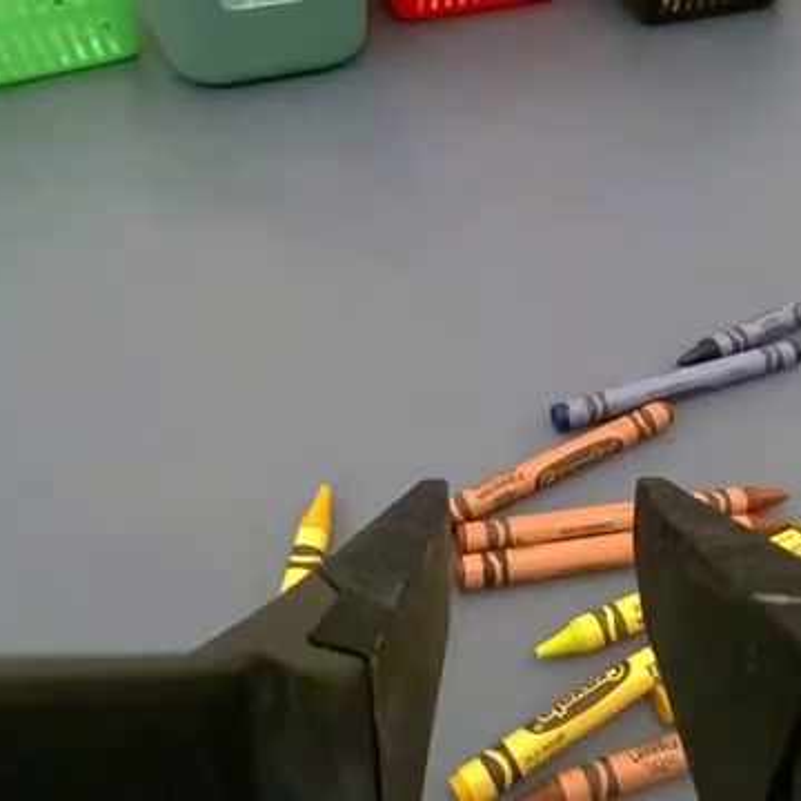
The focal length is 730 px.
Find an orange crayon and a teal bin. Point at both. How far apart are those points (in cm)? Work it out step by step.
Orange crayon: at (572, 457), depth ≈ 20.2 cm
Teal bin: at (230, 41), depth ≈ 30.1 cm
Gap in the image plane ≈ 21.1 cm
Depth gap = 30.1 − 20.2 = 9.9 cm
Distance = √(gap in the image plane² + depth gap²) = √(21.1² + 9.9²) = 23.3 cm
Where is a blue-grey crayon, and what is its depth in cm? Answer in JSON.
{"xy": [775, 323], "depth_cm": 23.4}
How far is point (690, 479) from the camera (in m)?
0.205
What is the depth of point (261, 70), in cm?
31.5
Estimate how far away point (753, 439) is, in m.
0.213
